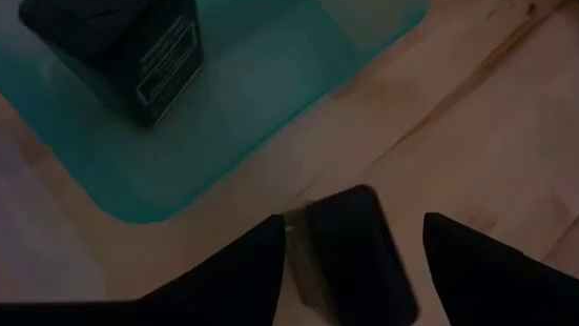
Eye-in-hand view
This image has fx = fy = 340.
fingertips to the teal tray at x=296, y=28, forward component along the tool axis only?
About 15.8 centimeters, forward only.

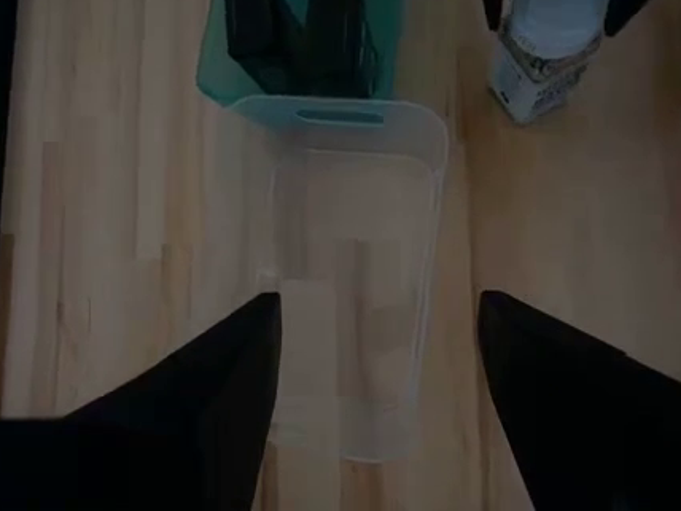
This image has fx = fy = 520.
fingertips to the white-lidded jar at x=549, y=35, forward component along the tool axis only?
About 17.5 centimeters, forward only.

